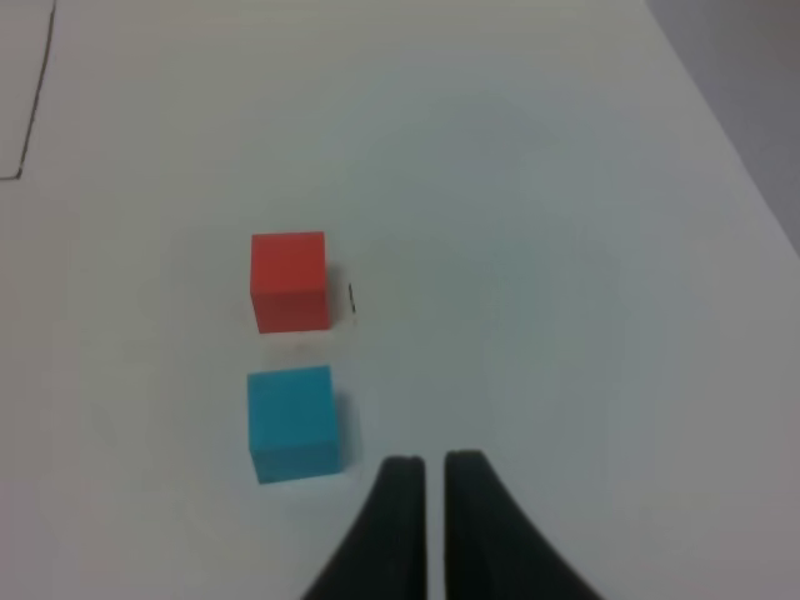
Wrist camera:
Question: is the gripper right of the small red matte cube @ (288, 268)
(Y/N)
Answer: Y

Question: How far am I from the matte blue cube @ (293, 428), measured at the fingertips? Use m. Number only.
Answer: 0.232

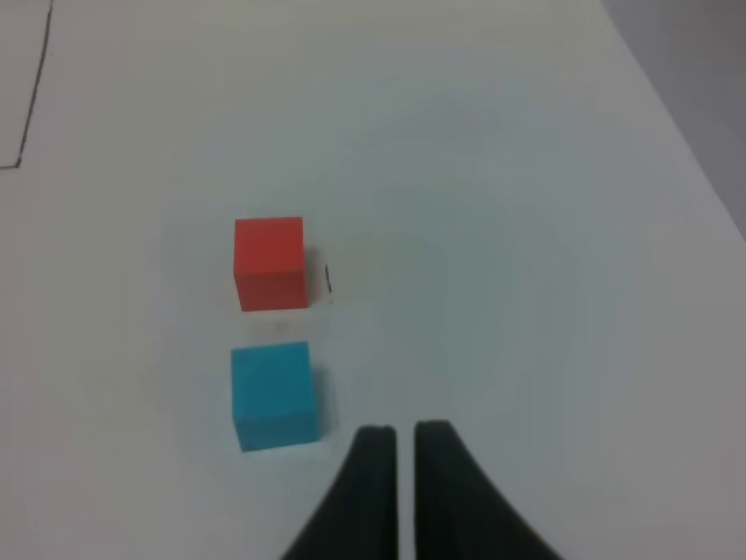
Question: is the gripper right of the small light-blue matte cube @ (273, 385)
(Y/N)
Answer: Y

Question: How far am I from the small red matte cube @ (268, 251), measured at the fingertips? Use m. Number only.
Answer: 0.288

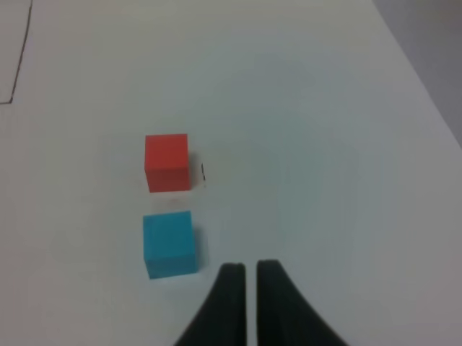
Question: is the gripper right of the small red matte cube @ (166, 155)
(Y/N)
Answer: Y

Question: How far am I from the small light-blue matte cube @ (169, 245), measured at the fingertips? Use m. Number only.
Answer: 0.233

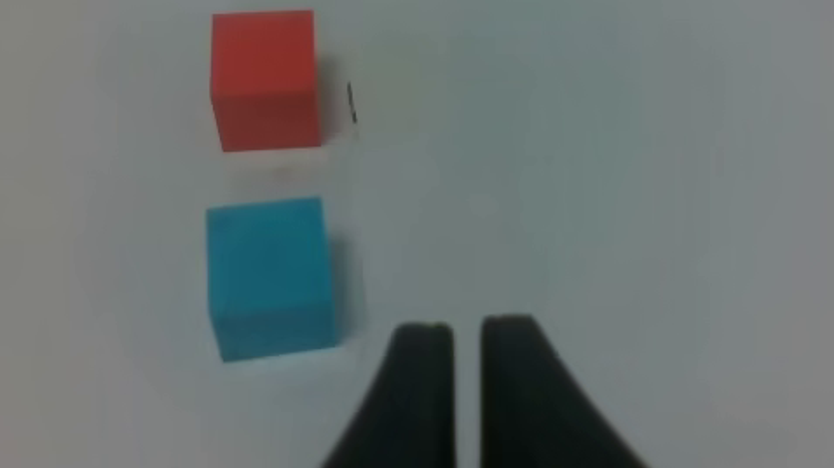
Question: is the gripper right of the small red matte cube @ (262, 70)
(Y/N)
Answer: Y

Question: How far am I from the small light-blue matte cube @ (266, 248), measured at the fingertips? Use m. Number only.
Answer: 0.239

